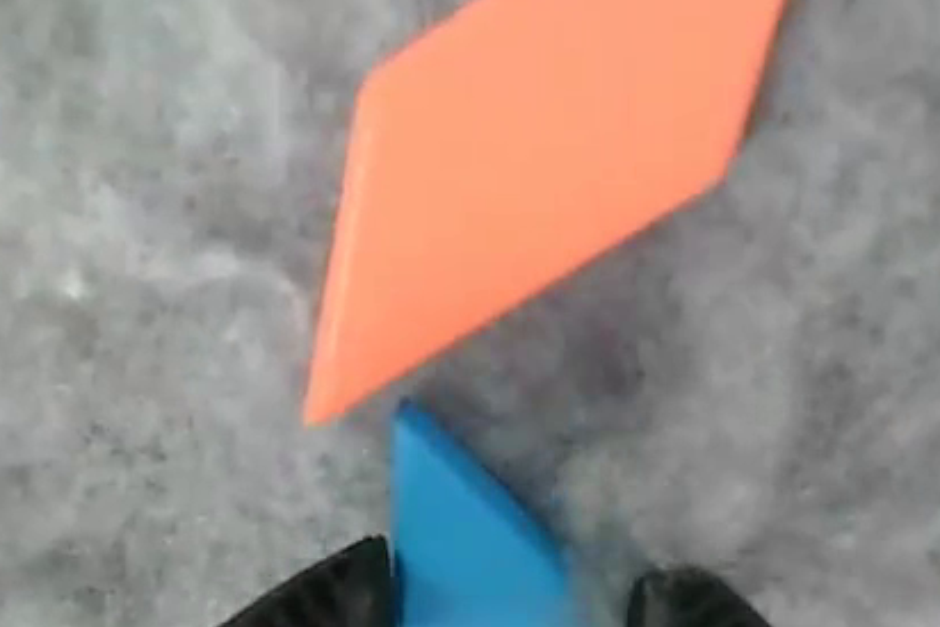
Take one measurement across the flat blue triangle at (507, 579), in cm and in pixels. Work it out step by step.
Real size ≈ 2.0 cm
Endpoints: (395, 579), (569, 579)
Apparent size = 569 - 395 = 174 px
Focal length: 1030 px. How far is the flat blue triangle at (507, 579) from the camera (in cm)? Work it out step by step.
Depth = focal length × real size / apparent size = 1030 × 2.0 / 174 = 11.8 cm
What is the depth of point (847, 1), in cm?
9.8
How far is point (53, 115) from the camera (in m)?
0.102
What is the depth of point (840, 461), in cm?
11.8
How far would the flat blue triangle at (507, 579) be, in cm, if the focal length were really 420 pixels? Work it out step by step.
Depth = focal length × real size / apparent size = 420 × 2.0 / 174 = 4.8 cm
